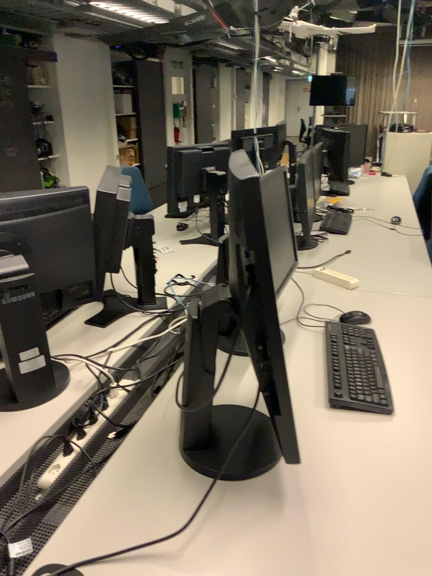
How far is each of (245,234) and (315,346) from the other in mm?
876

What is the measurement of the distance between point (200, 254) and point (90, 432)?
1.36 m

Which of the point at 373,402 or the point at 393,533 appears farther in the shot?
the point at 373,402

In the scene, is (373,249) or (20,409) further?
(373,249)

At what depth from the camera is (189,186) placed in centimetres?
256

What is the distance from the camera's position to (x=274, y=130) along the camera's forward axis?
3.79 m

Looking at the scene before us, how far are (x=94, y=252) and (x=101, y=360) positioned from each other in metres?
0.33

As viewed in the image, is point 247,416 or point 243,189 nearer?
point 243,189

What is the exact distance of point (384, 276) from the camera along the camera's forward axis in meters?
2.12

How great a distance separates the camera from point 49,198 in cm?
130

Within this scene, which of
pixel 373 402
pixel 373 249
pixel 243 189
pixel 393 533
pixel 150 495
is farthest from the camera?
pixel 373 249

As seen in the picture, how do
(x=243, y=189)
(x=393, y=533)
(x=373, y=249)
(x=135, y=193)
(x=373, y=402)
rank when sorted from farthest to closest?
(x=373, y=249), (x=135, y=193), (x=373, y=402), (x=393, y=533), (x=243, y=189)

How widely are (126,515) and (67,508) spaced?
0.19 m

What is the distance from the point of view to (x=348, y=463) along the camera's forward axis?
1.04 metres

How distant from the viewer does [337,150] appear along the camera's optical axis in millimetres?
3924

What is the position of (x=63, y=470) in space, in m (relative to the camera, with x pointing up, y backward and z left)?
(-0.43, -1.09, 0.35)

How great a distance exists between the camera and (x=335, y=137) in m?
3.83

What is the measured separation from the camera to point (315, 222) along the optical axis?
9.32 ft

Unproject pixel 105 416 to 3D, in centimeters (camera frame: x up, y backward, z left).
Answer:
(-36, -127, 29)

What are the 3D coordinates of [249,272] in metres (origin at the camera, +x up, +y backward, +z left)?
(0.02, -0.83, -0.06)

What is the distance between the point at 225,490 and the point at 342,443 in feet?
1.01

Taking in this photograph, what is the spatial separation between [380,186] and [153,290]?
2.89 metres

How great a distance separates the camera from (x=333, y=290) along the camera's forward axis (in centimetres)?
198
